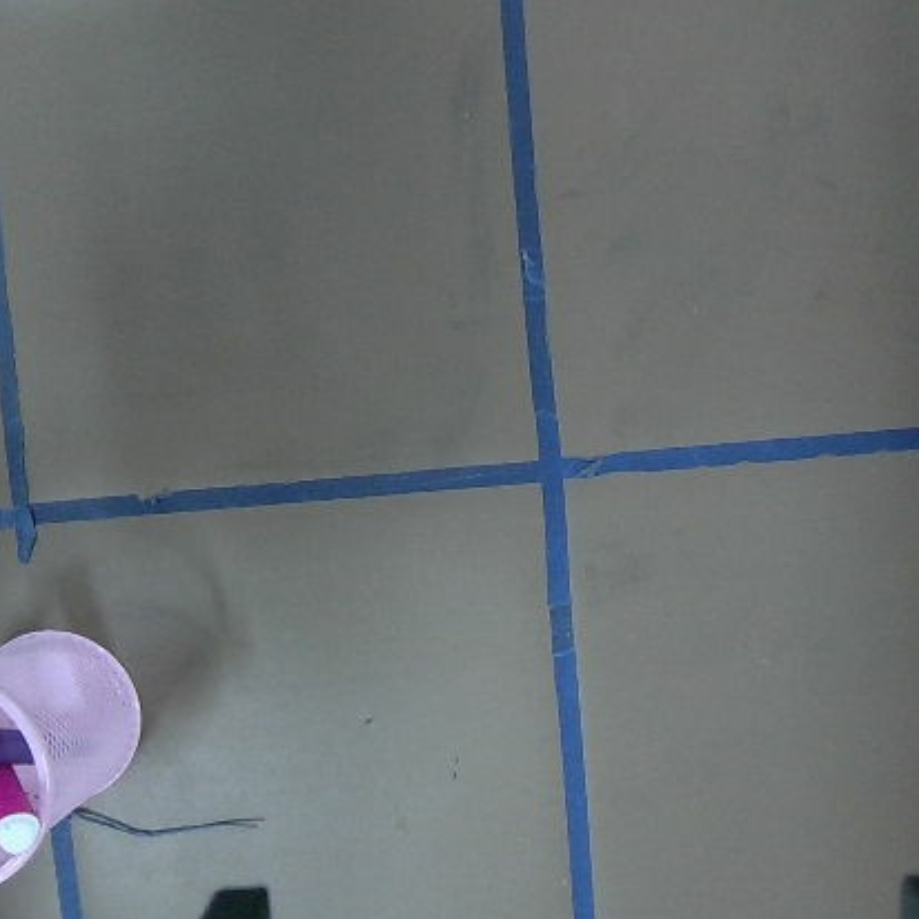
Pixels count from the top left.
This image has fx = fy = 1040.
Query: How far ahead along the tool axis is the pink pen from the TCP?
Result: 227mm.
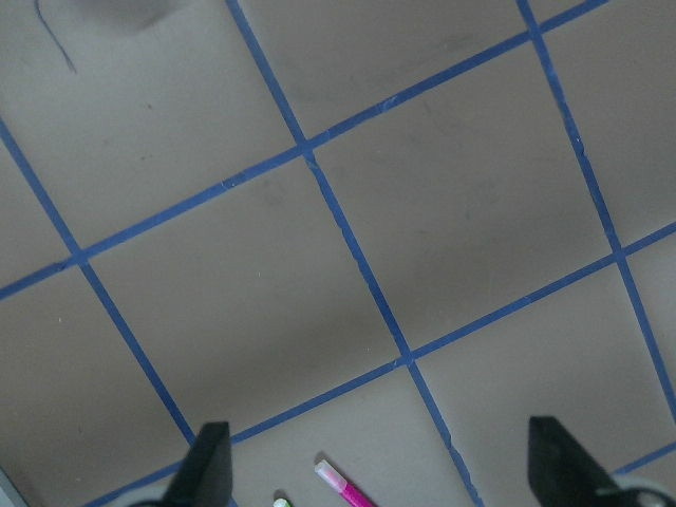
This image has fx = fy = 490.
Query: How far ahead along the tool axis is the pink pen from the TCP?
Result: 344mm.
